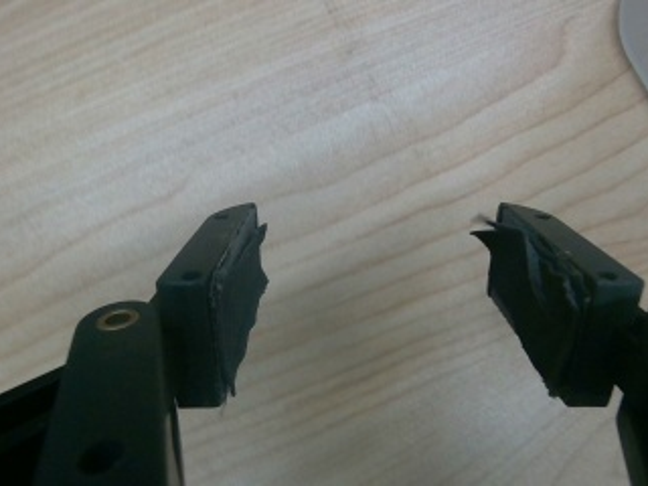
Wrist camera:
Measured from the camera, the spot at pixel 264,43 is 14.2 centimetres away.
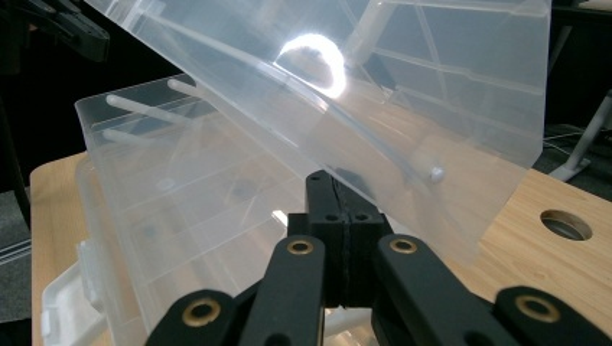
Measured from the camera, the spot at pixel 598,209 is 38.1 centimetres away.
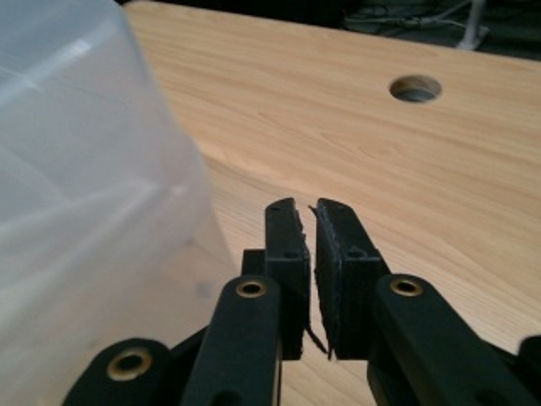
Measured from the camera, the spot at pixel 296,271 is 7.7 centimetres away.
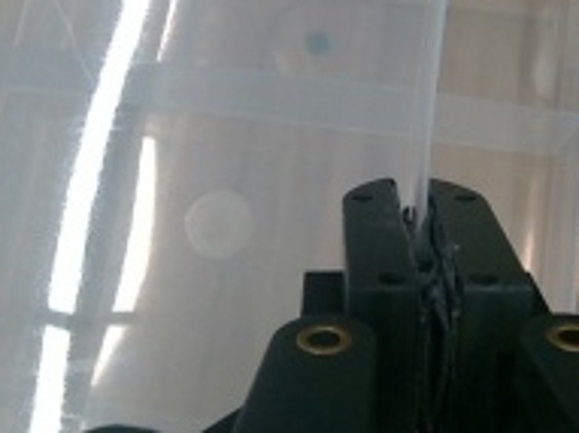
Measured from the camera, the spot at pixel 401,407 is 8.4 centimetres away.
